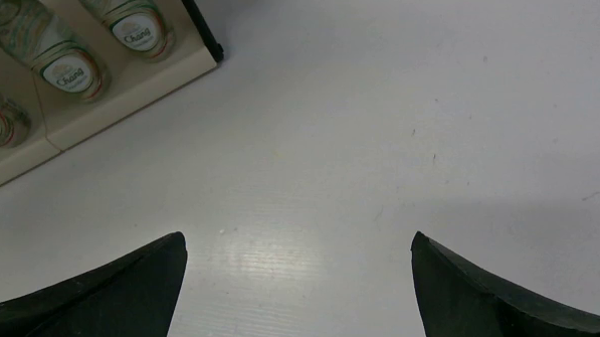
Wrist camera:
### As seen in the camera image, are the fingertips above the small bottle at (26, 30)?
No

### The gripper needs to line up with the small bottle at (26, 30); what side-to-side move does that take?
Left: 28.2 cm

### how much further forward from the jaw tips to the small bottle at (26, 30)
29.3 cm

